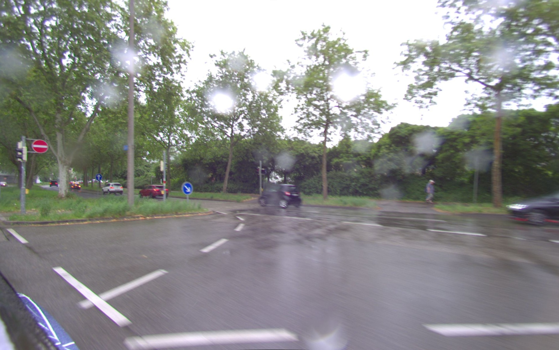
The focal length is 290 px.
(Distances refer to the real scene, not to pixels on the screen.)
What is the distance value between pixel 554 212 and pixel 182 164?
133 feet

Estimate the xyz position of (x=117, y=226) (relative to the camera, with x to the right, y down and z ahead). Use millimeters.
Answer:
(-6361, 2035, 11690)

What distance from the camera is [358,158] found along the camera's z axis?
2840 centimetres

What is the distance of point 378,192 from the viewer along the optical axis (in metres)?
24.4

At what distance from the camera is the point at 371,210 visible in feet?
56.7

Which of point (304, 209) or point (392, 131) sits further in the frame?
point (392, 131)

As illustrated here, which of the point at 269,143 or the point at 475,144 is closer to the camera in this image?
the point at 475,144

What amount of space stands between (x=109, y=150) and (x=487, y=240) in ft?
152

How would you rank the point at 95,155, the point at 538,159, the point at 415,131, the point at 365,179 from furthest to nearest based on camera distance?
the point at 95,155 → the point at 365,179 → the point at 415,131 → the point at 538,159

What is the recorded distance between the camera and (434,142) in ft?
76.2

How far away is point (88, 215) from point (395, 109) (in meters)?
18.3

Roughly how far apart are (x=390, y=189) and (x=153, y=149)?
1369 inches

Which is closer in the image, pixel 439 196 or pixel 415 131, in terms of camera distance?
pixel 439 196

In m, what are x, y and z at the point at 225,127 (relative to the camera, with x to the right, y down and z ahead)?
(-4.45, -4.03, 26.20)

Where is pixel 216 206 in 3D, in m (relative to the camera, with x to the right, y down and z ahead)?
(-4.05, 2.21, 20.02)

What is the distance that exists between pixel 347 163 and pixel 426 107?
11320 mm

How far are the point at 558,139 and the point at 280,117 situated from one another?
21.3 metres

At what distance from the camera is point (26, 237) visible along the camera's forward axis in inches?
297

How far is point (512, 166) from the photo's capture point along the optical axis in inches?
709

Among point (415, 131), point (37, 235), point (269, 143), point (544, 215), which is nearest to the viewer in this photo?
point (37, 235)

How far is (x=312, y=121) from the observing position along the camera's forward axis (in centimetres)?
2276

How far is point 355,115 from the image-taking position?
19.8 meters

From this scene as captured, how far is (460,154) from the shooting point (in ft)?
66.6
